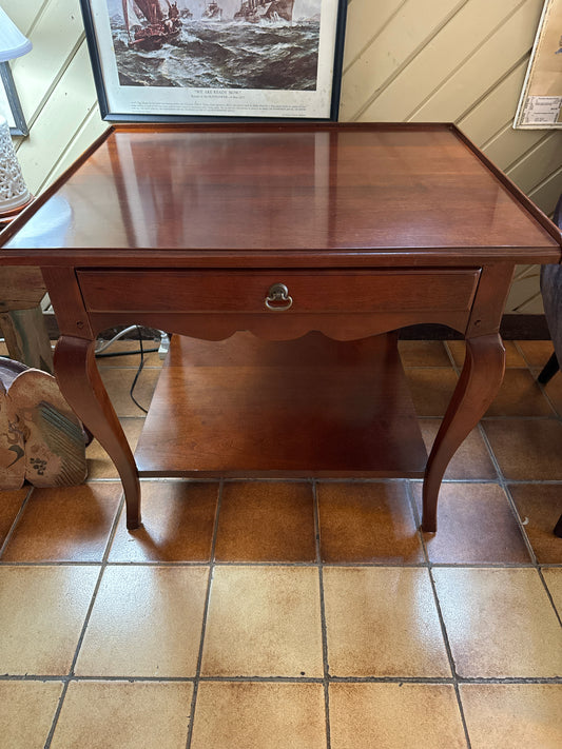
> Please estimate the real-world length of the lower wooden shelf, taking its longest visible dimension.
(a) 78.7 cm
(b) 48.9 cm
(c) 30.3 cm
(b)
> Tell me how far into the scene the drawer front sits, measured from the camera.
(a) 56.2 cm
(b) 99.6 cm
(b)
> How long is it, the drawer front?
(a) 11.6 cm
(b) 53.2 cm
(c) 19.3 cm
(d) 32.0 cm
(b)
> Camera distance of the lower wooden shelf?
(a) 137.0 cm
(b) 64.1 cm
(a)
